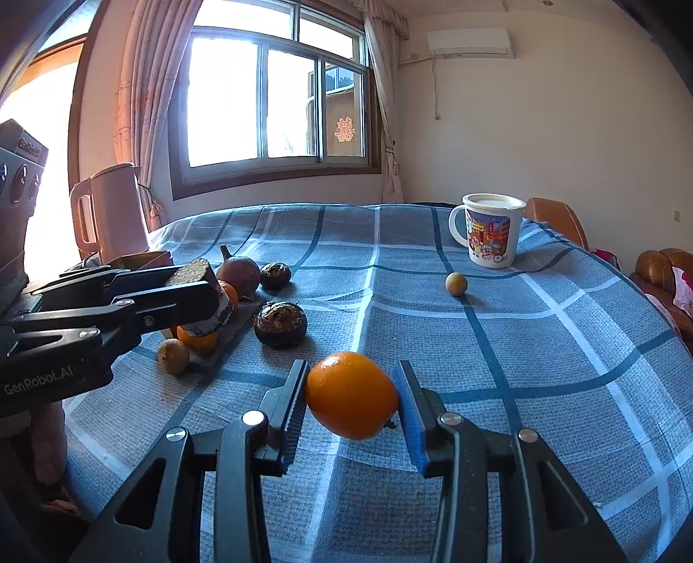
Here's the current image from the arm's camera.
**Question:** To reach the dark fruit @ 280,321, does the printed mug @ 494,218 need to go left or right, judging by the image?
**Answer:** left

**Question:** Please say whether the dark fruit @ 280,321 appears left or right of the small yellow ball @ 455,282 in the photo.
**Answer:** left

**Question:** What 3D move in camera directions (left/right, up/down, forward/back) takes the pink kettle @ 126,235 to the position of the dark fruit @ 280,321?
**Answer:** 16.9 in right, then 6.1 in down, then 8.5 in back

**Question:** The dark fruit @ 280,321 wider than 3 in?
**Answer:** no

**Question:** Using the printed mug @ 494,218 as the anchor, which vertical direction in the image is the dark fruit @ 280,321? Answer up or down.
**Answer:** down

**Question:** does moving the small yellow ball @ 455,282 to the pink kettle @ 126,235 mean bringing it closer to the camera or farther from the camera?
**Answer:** farther

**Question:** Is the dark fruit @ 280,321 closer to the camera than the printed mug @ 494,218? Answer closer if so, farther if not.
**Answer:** closer

